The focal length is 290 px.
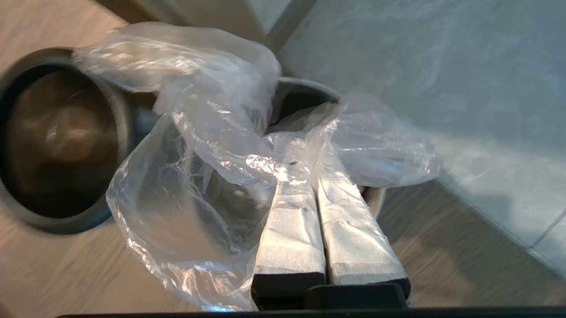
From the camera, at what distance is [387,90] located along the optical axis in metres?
0.55

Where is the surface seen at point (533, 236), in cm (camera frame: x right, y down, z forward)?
(45.8, 13.4, 52.0)

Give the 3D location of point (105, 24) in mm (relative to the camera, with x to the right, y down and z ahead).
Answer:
(-418, -326, 672)

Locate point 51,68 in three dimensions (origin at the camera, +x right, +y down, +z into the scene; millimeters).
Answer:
(-275, -112, 339)

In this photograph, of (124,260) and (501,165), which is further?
(124,260)

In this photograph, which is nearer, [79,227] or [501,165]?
[79,227]

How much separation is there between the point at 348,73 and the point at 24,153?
1.704 feet

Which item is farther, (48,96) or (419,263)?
(419,263)

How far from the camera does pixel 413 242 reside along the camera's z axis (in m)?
0.55

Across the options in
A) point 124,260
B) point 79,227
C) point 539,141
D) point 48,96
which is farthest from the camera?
point 124,260

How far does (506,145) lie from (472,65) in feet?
0.53

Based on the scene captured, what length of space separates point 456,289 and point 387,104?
14.82 inches

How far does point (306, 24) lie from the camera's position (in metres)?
0.57

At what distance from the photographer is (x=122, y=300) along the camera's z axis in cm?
65.0

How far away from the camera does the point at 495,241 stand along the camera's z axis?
529mm

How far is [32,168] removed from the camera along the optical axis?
0.35 meters

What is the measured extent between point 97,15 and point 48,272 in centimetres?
62.5

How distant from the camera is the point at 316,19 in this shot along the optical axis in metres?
0.57

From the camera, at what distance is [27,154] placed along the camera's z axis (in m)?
0.35

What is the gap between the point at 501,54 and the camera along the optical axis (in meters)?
0.52

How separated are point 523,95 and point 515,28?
12.2cm

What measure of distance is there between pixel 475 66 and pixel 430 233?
0.32 m

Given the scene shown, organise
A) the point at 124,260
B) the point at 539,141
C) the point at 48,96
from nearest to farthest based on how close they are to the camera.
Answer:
the point at 48,96 < the point at 539,141 < the point at 124,260
